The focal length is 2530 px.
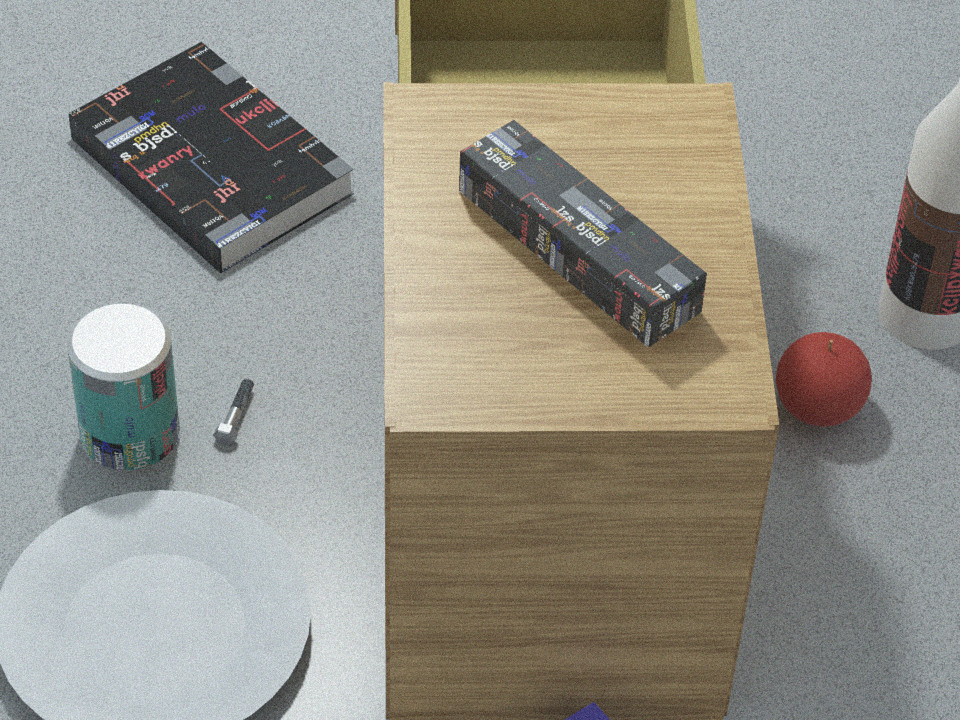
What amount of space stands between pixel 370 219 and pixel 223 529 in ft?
1.120

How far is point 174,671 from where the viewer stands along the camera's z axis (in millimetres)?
1749

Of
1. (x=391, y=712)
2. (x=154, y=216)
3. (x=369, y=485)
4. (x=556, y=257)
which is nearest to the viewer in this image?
(x=556, y=257)

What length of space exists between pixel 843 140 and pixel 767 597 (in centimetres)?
48.4

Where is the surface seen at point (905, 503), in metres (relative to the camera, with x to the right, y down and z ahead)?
(0.315, 0.106, 1.869)

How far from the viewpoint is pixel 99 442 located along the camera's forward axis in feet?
6.055

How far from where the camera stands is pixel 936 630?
5.885 feet

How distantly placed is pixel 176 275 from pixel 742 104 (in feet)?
1.670

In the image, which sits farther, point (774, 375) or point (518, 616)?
point (774, 375)

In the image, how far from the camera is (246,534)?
5.955ft

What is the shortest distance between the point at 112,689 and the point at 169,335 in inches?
10.16

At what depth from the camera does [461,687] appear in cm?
170.0

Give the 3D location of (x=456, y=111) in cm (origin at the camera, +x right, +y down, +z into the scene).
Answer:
(-1.6, -16.5, 167.8)

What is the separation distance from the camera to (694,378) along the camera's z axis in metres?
1.529

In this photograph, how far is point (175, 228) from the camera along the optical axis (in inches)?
79.78

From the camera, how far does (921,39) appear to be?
2.210 m

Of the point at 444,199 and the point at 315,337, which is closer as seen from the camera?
the point at 444,199
